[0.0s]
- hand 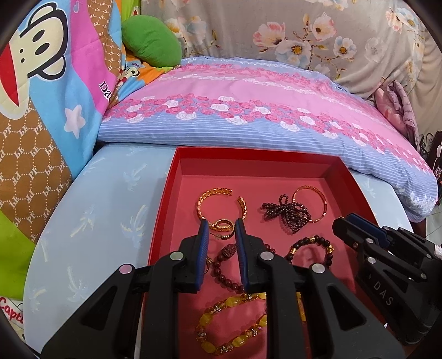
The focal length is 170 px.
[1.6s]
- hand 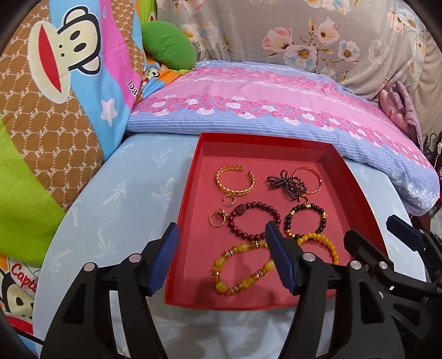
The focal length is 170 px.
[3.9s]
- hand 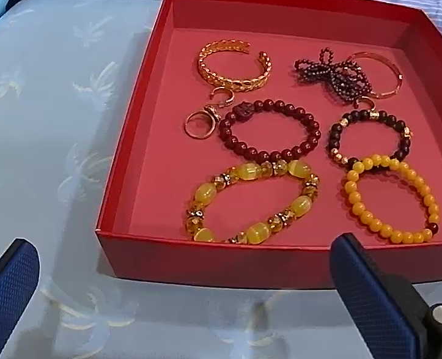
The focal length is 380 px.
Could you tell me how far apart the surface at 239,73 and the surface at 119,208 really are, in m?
About 0.160 m.
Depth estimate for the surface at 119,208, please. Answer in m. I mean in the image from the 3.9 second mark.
Depth: 0.177 m.
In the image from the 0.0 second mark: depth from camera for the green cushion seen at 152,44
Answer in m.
It's about 0.474 m away.
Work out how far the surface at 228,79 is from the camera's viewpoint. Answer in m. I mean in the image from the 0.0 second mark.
Depth: 0.499 m.
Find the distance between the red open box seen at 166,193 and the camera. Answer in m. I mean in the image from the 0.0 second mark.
About 0.160 m.
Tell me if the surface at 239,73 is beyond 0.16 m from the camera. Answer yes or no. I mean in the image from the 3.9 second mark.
Yes.
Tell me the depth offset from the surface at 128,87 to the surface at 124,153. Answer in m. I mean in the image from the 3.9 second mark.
Roughly -0.090 m.
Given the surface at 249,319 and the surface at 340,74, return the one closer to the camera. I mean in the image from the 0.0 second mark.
It's the surface at 249,319.
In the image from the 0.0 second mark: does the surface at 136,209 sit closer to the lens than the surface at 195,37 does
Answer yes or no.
Yes.
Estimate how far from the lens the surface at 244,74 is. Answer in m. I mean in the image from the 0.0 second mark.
I'd estimate 0.556 m.
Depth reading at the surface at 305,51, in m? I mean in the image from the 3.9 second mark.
Looks like 0.313 m.
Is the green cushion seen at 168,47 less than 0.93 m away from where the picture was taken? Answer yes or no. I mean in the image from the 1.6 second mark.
Yes.
